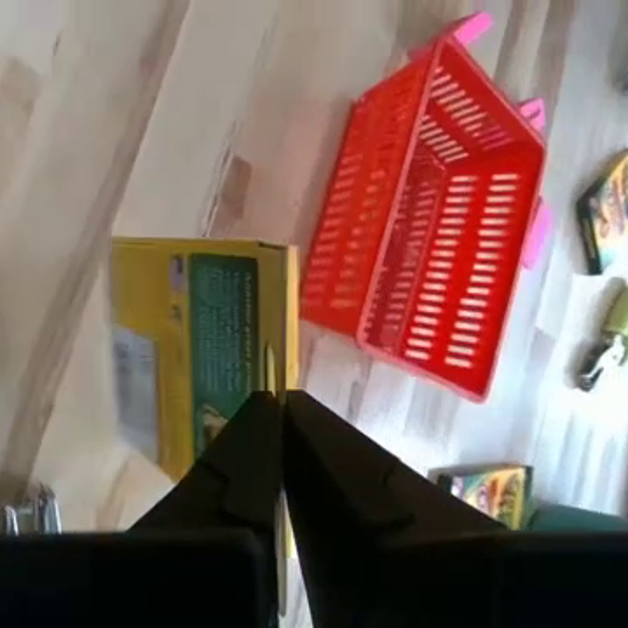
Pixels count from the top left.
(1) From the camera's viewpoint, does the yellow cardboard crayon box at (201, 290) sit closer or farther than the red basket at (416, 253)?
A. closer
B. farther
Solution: A
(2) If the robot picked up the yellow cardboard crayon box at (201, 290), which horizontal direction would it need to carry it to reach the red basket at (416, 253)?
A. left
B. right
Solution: B
